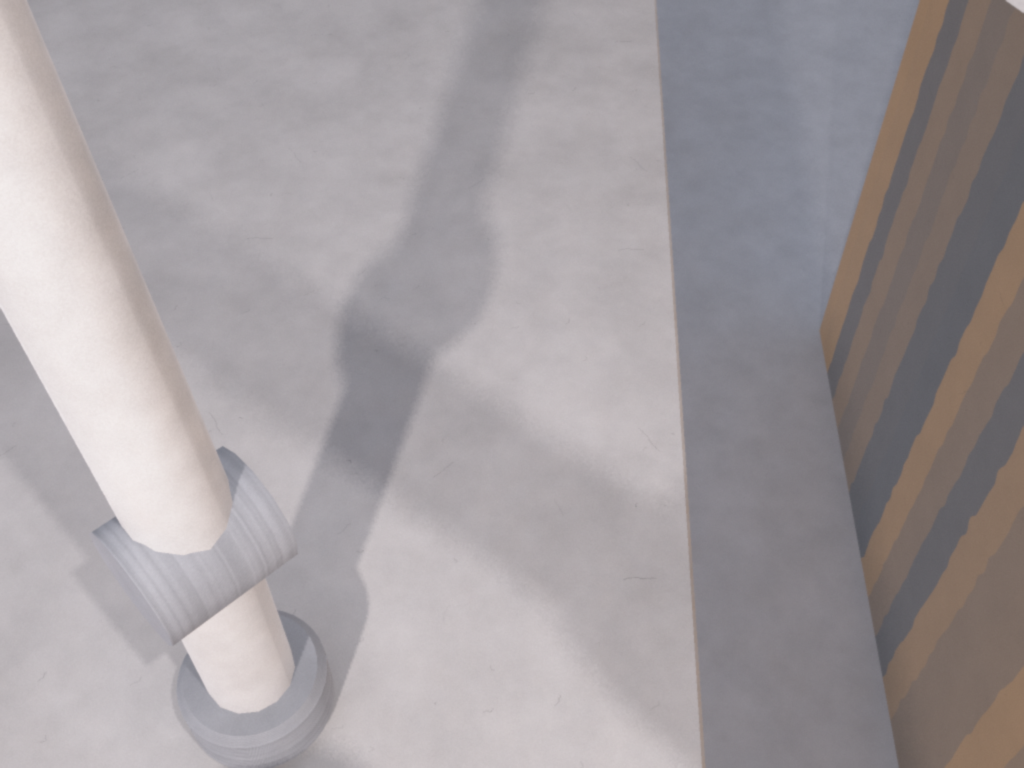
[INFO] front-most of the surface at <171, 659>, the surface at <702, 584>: The surface at <171, 659>.
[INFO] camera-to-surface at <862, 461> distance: 1.390 m.
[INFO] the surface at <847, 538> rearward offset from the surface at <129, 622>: 0.835 m.
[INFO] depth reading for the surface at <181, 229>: 0.768 m.
